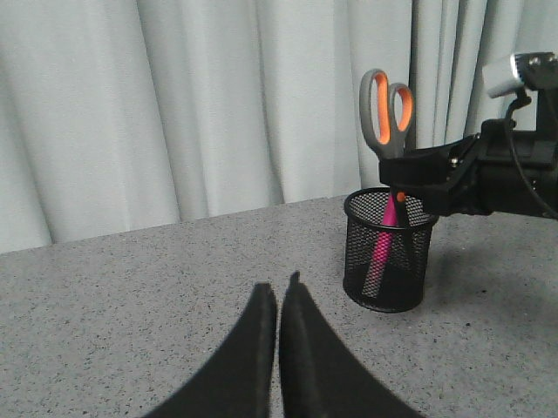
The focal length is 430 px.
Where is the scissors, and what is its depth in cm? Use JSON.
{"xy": [388, 145], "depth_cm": 37.5}
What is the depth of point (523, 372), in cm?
35.0
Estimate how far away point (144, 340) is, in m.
0.39
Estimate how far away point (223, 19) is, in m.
0.50
